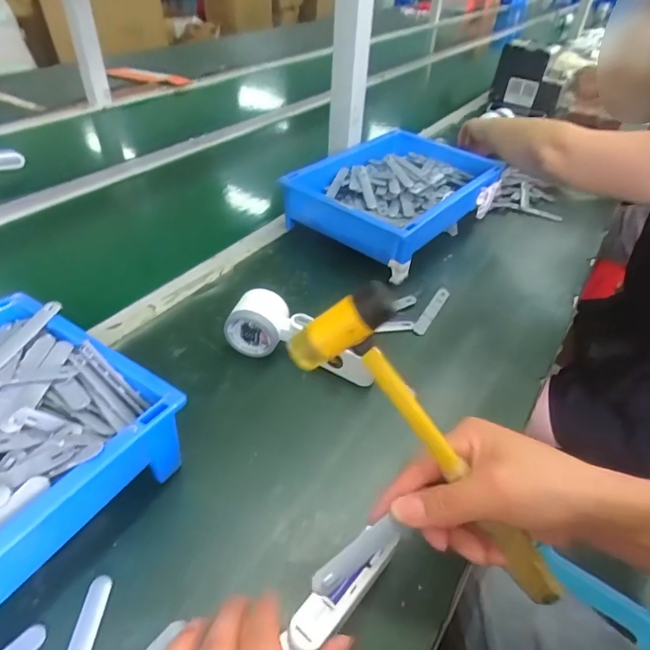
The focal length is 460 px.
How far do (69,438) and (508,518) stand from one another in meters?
0.292

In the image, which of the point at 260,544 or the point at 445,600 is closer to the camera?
the point at 445,600

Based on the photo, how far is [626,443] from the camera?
668mm

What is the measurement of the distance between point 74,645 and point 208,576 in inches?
3.63

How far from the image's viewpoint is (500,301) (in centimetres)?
62.0

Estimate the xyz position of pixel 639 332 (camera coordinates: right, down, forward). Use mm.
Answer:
(445, 11, 652)

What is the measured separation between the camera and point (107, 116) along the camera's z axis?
1130 mm

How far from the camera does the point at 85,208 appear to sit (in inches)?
51.42

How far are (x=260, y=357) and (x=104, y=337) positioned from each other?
0.177m

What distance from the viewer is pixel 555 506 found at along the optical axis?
0.892 ft

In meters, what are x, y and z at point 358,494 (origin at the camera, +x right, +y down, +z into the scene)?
(0.030, 0.149, 0.407)

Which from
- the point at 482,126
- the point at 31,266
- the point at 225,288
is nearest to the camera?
the point at 225,288

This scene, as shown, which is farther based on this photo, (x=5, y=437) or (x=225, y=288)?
(x=225, y=288)

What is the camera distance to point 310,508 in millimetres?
397

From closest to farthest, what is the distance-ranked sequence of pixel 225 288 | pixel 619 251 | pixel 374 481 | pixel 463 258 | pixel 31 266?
pixel 374 481 < pixel 225 288 < pixel 463 258 < pixel 619 251 < pixel 31 266

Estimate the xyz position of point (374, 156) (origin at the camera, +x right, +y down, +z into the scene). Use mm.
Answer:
(82, -281, 772)

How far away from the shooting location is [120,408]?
0.359 m

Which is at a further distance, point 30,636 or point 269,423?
point 269,423

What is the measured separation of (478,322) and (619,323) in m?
0.235

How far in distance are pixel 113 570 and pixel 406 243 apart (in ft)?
1.459

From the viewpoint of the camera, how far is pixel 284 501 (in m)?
0.400

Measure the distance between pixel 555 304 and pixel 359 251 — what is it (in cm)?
27.3

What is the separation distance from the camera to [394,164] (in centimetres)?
71.4
